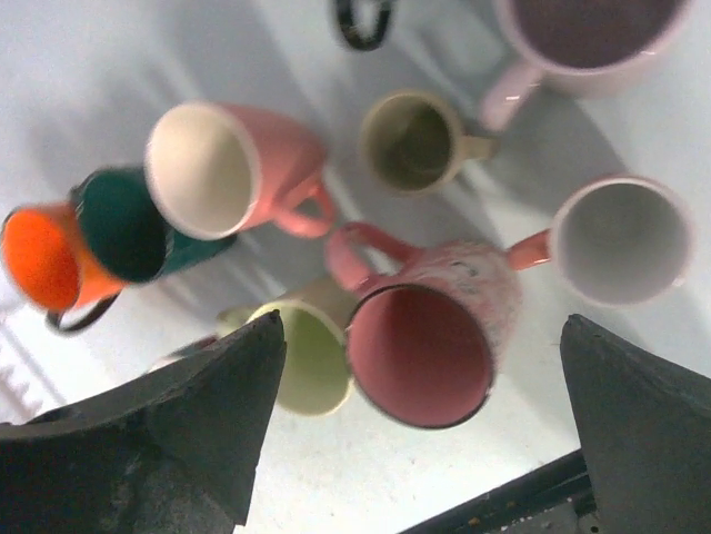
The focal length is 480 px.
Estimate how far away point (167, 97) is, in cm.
40.5
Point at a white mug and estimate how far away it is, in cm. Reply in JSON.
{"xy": [619, 239], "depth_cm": 30.5}
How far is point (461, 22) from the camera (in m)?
0.32
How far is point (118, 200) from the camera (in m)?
0.37
